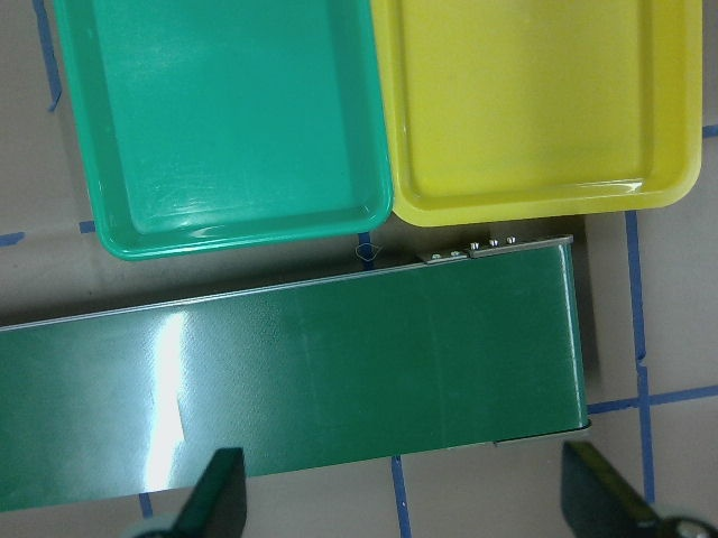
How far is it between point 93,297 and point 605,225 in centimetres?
46.2

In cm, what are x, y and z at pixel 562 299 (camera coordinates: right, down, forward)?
(15.5, 2.4, 40.3)

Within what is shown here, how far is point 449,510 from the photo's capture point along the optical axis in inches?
19.76

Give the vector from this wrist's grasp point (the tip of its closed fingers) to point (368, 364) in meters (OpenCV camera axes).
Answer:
(-0.006, 0.017, 0.248)

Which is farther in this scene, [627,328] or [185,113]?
[627,328]

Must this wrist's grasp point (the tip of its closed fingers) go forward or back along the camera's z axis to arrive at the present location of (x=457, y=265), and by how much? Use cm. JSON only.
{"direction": "forward", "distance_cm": 23.8}

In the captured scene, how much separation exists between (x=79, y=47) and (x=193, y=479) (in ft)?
1.188

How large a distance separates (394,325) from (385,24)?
0.237 m

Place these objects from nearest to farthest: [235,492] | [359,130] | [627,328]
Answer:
[235,492], [359,130], [627,328]

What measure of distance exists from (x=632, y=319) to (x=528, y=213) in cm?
14.9

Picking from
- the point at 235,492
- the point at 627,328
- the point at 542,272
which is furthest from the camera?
the point at 627,328

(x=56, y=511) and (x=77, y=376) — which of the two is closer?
(x=77, y=376)

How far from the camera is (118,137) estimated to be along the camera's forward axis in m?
0.446

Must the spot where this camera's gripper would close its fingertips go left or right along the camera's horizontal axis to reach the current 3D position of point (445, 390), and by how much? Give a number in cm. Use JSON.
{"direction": "right", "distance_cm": 5.5}

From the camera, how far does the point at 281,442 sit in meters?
0.415

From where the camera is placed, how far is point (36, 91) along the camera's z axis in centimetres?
44.3

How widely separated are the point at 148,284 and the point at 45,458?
0.161m

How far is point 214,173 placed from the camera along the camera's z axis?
452mm

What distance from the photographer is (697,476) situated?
500 mm

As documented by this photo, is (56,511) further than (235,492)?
Yes

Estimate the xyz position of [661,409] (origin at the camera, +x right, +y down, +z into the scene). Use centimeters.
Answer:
(28.2, 13.2, 48.9)

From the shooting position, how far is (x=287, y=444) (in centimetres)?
41.5

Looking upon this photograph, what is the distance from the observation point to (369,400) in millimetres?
411

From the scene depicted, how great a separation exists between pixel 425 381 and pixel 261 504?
219 millimetres

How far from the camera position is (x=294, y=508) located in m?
0.500

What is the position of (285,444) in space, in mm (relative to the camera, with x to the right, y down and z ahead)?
(-60, 140, 415)

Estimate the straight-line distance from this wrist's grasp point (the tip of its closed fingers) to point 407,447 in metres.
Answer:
0.270
